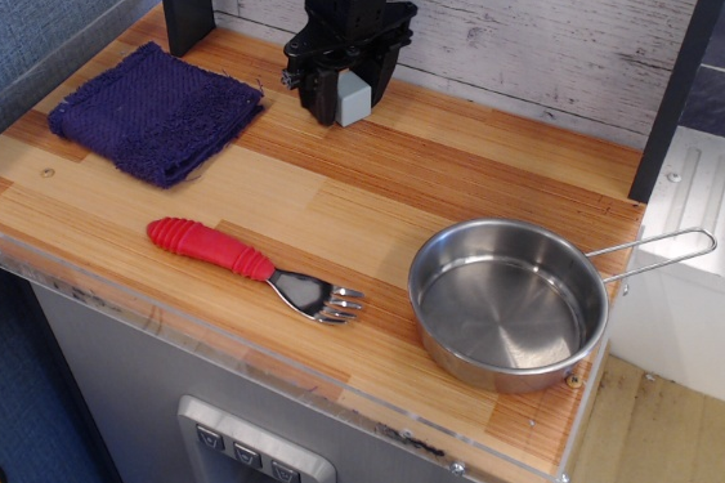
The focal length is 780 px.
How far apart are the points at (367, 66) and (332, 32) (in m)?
0.056
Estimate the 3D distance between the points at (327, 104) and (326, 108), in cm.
0.3
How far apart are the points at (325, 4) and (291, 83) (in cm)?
5.3
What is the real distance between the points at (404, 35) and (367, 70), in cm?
3.5
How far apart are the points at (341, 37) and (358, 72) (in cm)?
6.5
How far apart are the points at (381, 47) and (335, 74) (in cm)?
4.4
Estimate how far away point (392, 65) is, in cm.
52.1
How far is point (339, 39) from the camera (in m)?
0.480
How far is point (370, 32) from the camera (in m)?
0.487
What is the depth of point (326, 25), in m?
0.488
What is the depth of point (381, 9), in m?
0.479
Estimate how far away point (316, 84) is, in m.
0.488
